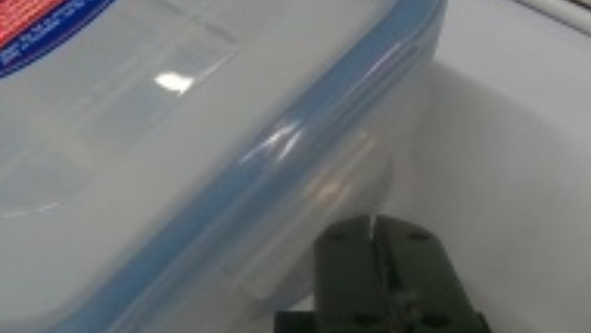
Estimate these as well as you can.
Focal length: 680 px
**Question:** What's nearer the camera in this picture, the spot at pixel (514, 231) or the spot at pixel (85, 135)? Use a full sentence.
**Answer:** In this photo, of the spot at pixel (514, 231) and the spot at pixel (85, 135), the one closer to the camera is the spot at pixel (85, 135).

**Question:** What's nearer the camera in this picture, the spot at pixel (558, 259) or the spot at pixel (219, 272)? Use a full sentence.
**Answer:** In this photo, of the spot at pixel (558, 259) and the spot at pixel (219, 272), the one closer to the camera is the spot at pixel (219, 272).

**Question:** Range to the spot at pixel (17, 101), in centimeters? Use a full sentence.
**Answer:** The spot at pixel (17, 101) sits 10.8 centimetres from the camera.

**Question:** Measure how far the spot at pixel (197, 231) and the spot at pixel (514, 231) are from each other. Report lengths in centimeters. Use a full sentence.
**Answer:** Between the spot at pixel (197, 231) and the spot at pixel (514, 231), the distance is 7.0 centimetres.

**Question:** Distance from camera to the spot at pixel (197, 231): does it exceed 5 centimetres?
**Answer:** yes

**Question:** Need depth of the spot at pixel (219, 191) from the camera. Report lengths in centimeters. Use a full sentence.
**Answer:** The distance between the lens and the spot at pixel (219, 191) is 9.5 centimetres.

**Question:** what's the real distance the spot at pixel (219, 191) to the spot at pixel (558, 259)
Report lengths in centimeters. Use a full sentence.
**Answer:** The vector from the spot at pixel (219, 191) to the spot at pixel (558, 259) has a length of 7.1 centimetres.

